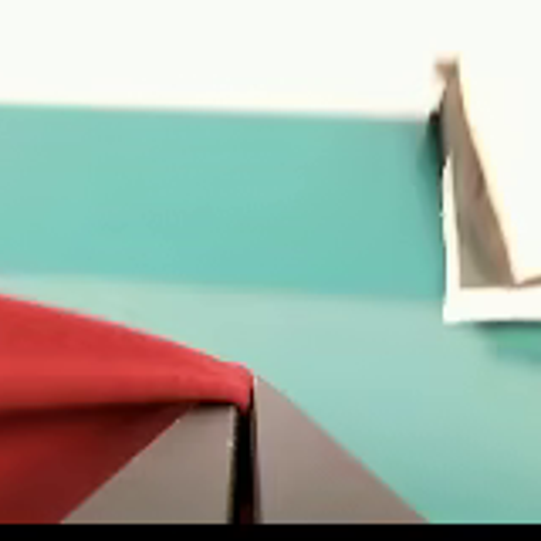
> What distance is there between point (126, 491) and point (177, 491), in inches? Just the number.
0.3
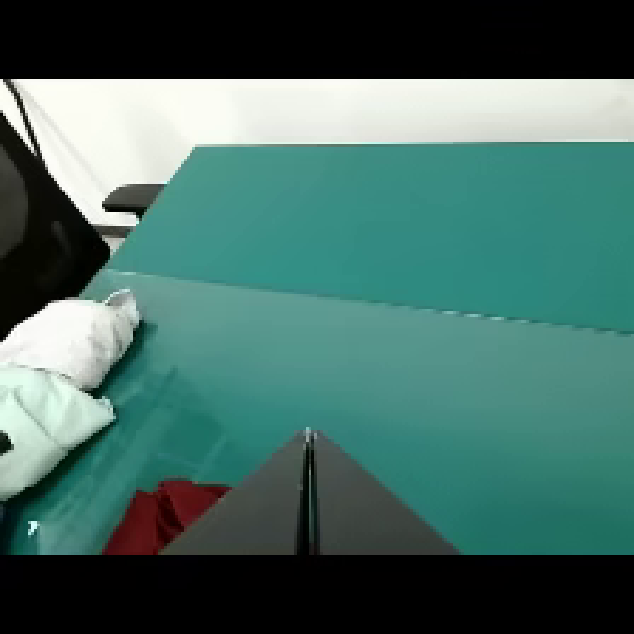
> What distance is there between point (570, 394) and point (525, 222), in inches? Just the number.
11.1
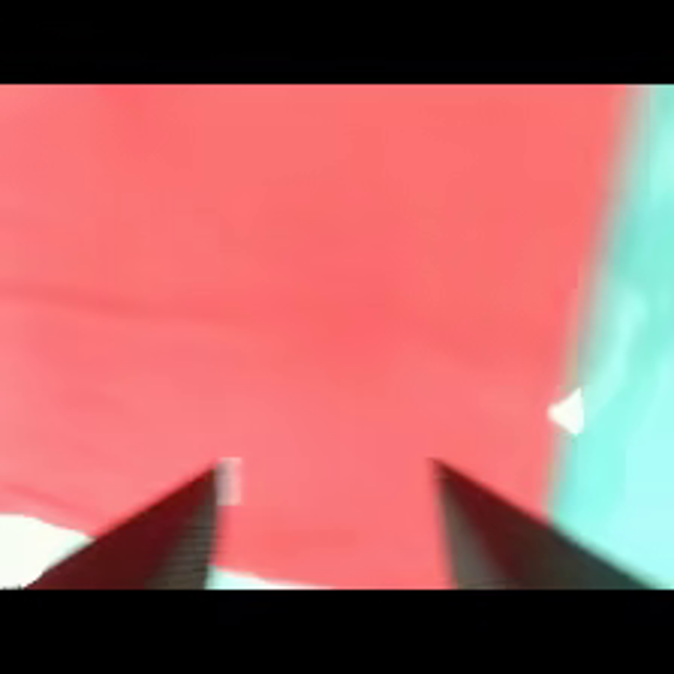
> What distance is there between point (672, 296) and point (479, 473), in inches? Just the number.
4.2
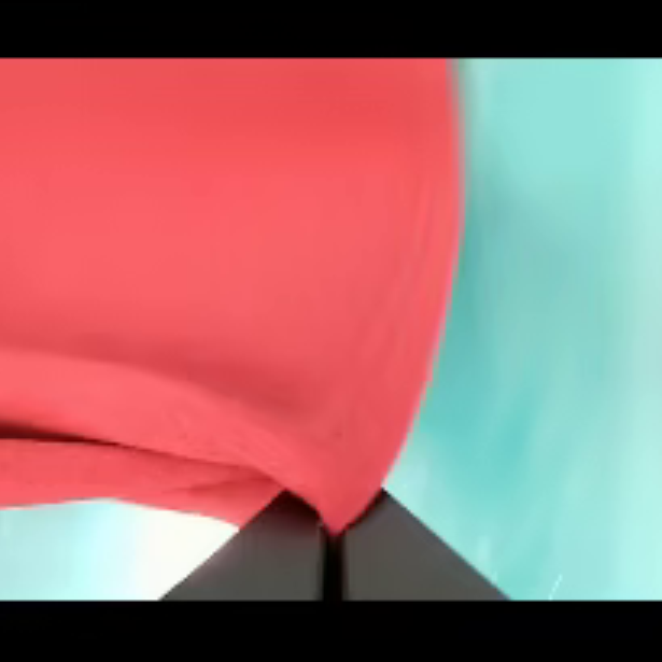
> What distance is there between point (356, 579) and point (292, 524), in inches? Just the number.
0.6
